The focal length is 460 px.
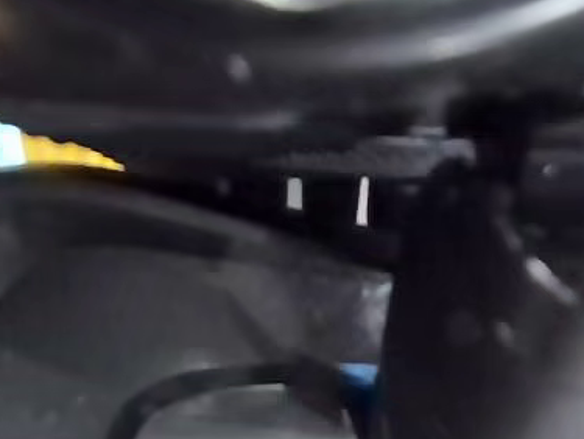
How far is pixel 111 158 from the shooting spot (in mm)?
71

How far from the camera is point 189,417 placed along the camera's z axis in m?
0.110

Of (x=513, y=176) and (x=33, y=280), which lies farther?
(x=33, y=280)

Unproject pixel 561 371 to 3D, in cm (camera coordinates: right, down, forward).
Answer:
(2.6, 1.5, 4.3)

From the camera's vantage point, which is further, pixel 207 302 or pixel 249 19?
pixel 207 302

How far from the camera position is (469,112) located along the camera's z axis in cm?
5.8

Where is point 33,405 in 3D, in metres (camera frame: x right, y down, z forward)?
(-0.061, 0.044, 0.106)

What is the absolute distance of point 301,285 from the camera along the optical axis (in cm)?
10.7

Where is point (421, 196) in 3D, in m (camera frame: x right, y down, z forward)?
(0.018, -0.003, 0.065)

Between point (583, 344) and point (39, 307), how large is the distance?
0.103 m

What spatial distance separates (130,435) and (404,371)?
0.079 meters

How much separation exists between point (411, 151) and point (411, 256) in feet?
0.048

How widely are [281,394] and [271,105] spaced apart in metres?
0.078

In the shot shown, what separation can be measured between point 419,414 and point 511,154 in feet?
0.113

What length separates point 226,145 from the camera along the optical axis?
0.065m

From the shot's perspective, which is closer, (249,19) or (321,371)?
(249,19)

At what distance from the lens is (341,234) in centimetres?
10.6

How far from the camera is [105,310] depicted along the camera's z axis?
0.342 ft

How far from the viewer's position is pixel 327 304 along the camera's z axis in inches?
4.19

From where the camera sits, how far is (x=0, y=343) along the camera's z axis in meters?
0.104

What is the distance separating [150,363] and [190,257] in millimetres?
27
